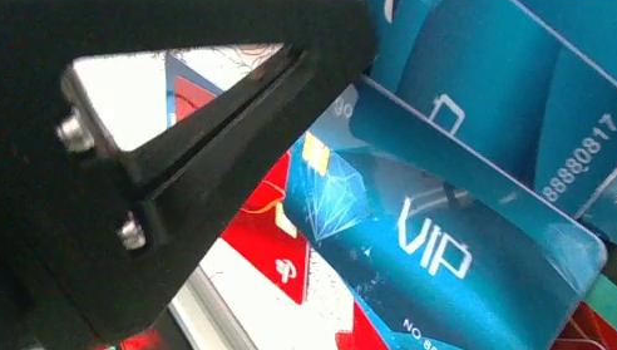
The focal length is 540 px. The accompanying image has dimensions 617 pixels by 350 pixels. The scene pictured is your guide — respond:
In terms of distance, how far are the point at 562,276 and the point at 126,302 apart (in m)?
0.08

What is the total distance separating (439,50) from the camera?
0.344 feet

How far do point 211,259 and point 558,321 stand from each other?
0.15 metres

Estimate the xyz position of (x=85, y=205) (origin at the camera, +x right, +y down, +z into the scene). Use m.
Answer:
(-0.036, 0.005, 0.090)

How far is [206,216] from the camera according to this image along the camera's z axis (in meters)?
0.11

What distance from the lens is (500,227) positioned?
0.329ft

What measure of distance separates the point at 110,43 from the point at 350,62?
5.0cm

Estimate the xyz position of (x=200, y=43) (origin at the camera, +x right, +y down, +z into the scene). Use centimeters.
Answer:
(-1.8, -2.2, 9.6)

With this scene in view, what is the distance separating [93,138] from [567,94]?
7.8 cm

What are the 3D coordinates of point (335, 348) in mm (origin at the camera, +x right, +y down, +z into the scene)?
(8, 53, 160)

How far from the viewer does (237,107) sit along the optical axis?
119 millimetres

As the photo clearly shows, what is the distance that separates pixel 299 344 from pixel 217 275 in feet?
0.18

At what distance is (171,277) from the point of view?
0.11m

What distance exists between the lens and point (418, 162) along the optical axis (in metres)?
0.12

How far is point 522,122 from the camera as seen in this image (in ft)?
0.30

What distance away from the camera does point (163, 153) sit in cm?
12.3

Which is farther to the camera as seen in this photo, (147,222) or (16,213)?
(147,222)

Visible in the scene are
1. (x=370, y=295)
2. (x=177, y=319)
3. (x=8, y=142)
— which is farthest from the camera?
(x=177, y=319)

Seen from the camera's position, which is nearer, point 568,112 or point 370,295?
point 568,112

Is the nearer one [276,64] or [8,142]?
[8,142]

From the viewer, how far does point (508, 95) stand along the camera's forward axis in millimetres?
94

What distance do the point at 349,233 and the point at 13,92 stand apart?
84 millimetres

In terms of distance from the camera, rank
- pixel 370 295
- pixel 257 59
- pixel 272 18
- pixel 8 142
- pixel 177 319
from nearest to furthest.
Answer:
pixel 8 142, pixel 272 18, pixel 370 295, pixel 257 59, pixel 177 319
